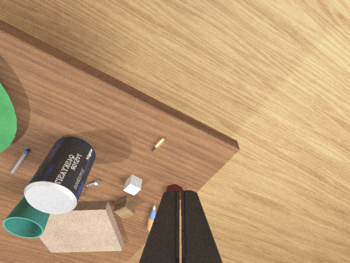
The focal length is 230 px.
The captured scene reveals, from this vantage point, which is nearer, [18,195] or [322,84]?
[18,195]

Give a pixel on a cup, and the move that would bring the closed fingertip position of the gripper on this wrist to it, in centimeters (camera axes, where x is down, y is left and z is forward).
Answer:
(24,225), offset (14.1, 29.1, 30.0)

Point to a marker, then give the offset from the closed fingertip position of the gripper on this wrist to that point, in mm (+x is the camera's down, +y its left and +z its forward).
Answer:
(151, 218), offset (162, 57, 385)

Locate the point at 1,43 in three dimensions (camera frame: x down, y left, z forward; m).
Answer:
(-0.118, 0.234, 0.309)

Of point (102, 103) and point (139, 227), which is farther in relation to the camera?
point (139, 227)

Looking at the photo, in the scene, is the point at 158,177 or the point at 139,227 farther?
the point at 139,227

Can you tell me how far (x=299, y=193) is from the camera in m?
1.780

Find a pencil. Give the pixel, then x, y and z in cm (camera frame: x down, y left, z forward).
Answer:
[19, 161], at (5.6, 29.1, 43.0)

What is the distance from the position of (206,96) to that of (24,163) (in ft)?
3.261

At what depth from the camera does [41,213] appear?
0.415 m

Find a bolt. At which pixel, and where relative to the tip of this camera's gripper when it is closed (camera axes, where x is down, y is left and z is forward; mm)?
(95, 183), offset (66, 163, 322)

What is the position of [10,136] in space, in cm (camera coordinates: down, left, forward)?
(0.9, 27.1, 37.8)

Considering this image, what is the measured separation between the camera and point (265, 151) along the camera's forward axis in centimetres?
152.6

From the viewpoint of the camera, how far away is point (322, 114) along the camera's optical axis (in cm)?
135.3

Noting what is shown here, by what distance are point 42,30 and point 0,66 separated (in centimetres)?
92.3

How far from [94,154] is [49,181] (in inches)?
4.21

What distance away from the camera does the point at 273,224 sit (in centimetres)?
203.7

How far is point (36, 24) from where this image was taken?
106.5cm

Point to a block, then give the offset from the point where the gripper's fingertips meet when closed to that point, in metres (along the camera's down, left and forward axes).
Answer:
[133,184], offset (0.066, 0.084, 0.305)

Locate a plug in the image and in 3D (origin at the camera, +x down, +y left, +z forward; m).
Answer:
(158, 143), at (0.022, 0.028, 0.402)

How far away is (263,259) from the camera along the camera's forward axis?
2.431m

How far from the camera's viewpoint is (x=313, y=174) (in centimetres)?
165.5

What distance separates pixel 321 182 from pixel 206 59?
51.57 inches
